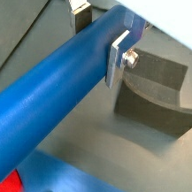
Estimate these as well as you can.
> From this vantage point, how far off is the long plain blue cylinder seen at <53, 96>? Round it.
Maybe 11 cm.
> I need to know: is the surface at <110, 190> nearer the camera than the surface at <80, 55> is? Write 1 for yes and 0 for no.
0
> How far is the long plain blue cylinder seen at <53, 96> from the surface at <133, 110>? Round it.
My estimate is 17 cm.
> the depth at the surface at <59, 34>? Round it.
Close to 35 cm.
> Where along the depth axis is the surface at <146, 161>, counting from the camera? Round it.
About 24 cm from the camera.
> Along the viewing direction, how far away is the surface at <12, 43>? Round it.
The surface at <12, 43> sits about 31 cm away.
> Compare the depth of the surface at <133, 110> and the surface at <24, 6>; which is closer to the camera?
The nearer one is the surface at <133, 110>.
